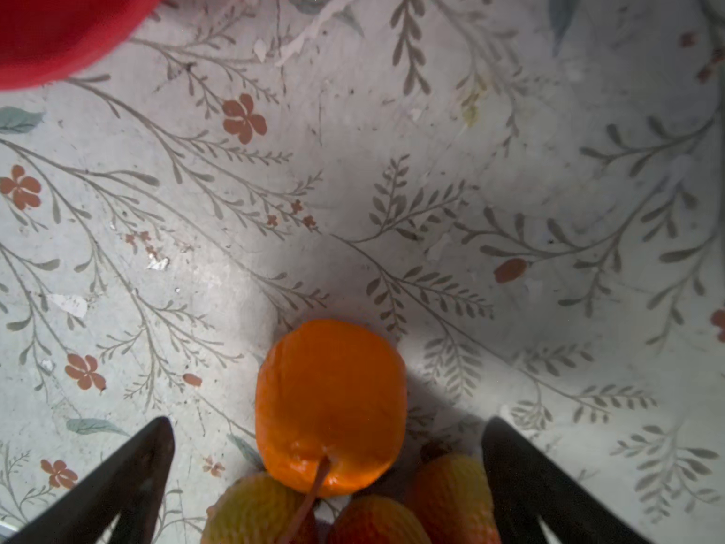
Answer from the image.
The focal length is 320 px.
Query: To separate the red-yellow strawberry-like fruit @ 450,498 from the gripper, is it good advice to move the red-yellow strawberry-like fruit @ 450,498 toward the camera image's left? Return JSON.
Result: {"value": "no"}
Query: Suppose the gripper picks items starting from the bottom of the frame and working up. Which of the small round orange plastic fruit @ 331,398 or the red-yellow strawberry-like fruit @ 450,498 does it pick first? Return JSON.
Result: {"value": "the red-yellow strawberry-like fruit"}
Query: To make the small round orange plastic fruit @ 331,398 bump the red-yellow strawberry-like fruit @ 450,498 by a sideways shove, should the shove go leftward or rightward, as the camera sees it? Return JSON.
Result: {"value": "rightward"}
Query: When handing tools across in bottom-to-top image order, which of the small round orange plastic fruit @ 331,398 or the red-yellow strawberry-like fruit @ 450,498 passes over first? Return JSON.
Result: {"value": "the red-yellow strawberry-like fruit"}
